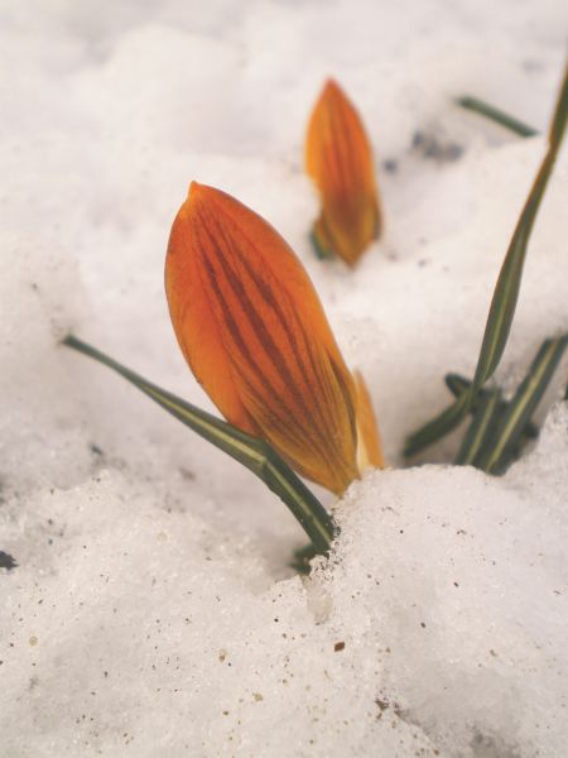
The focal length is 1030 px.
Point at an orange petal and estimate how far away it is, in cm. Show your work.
Position in the image: (259, 336)
Edges: (188, 195), (342, 490)
Apparent size = √((342 − 188)² + (490 − 195)²) = 333 px
Real size ≈ 3.4 cm
Depth = focal length × real size ÷ apparent size = 1030 × 3.4 ÷ 333 = 10.5 cm
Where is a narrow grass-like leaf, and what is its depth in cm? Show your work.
Position in the image: (235, 449)
Edges: (71, 335), (333, 524)
Apparent size = √((333 − 71)² + (524 − 335)²) = 323 px
Real size ≈ 3.5 cm
Depth = focal length × real size ÷ apparent size = 1030 × 3.5 ÷ 323 = 11.2 cm
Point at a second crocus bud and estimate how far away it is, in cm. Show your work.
Position in the image: (342, 177)
Edges: (330, 80), (352, 264)
Apparent size = √((352 − 330)² + (264 − 80)²) = 185 px
Real size ≈ 2.7 cm
Depth = focal length × real size ÷ apparent size = 1030 × 2.7 ÷ 185 = 15.0 cm
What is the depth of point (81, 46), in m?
0.192
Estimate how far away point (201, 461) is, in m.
0.140
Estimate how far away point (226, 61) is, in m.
0.191
